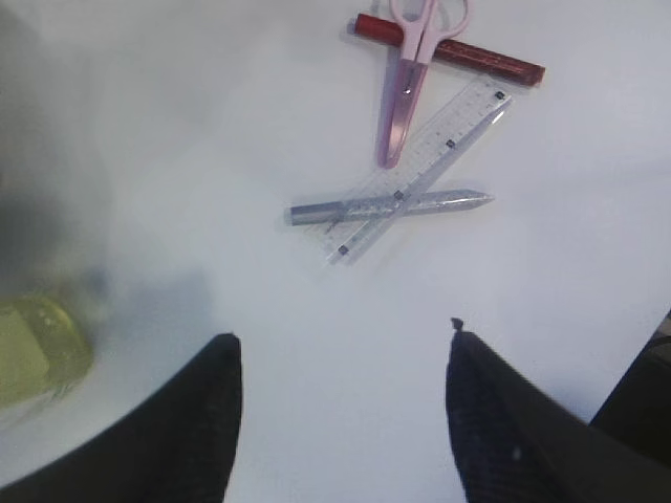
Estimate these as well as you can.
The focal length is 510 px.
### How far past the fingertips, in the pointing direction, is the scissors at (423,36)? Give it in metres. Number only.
0.256

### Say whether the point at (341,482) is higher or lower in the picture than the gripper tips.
lower

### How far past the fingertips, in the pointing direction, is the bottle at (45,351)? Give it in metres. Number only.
0.122

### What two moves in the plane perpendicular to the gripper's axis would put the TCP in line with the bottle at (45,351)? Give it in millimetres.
left 150 and down 77

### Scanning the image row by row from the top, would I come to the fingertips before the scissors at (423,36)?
no

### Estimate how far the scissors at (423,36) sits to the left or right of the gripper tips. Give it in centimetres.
right 5.2

